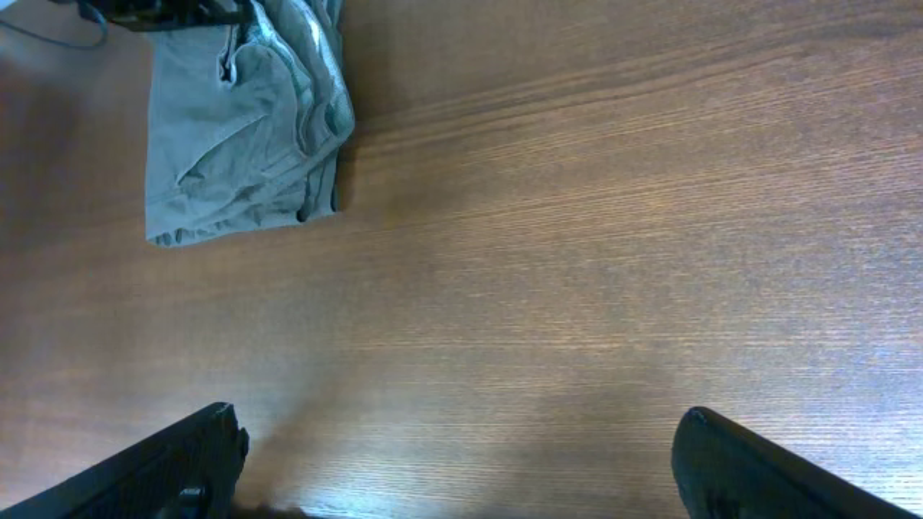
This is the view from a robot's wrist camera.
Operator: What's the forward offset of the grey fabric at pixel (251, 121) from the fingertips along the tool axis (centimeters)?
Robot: 38.1 centimeters
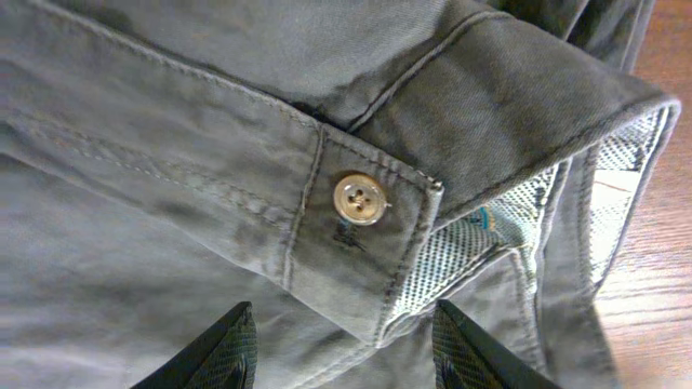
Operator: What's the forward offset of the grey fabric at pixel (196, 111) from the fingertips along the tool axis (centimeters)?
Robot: 2.6 centimeters
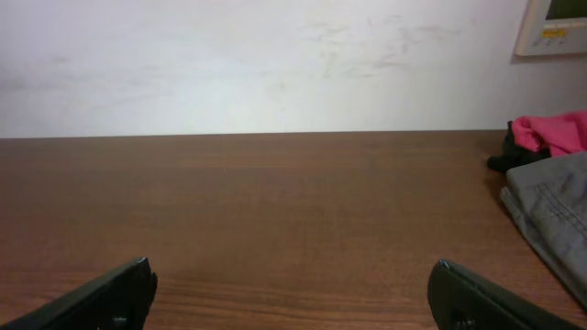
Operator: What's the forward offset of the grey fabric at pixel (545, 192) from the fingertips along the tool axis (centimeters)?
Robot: 22.8 centimeters
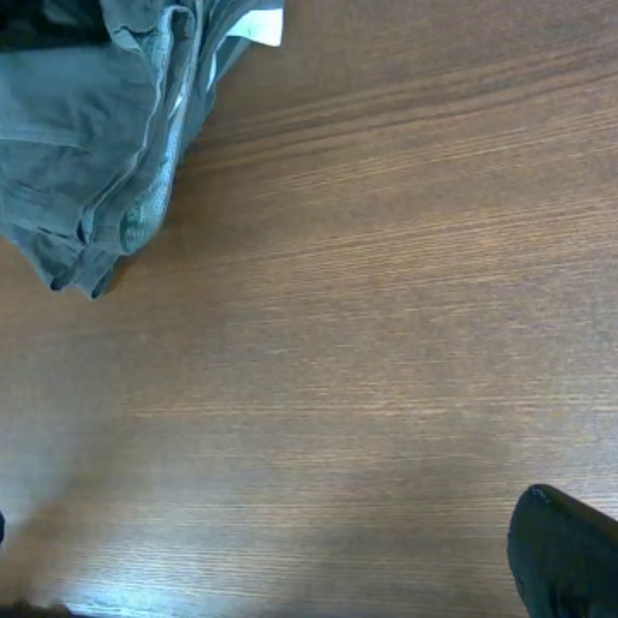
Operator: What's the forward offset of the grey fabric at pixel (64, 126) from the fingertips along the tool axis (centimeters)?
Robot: 36.7 centimeters
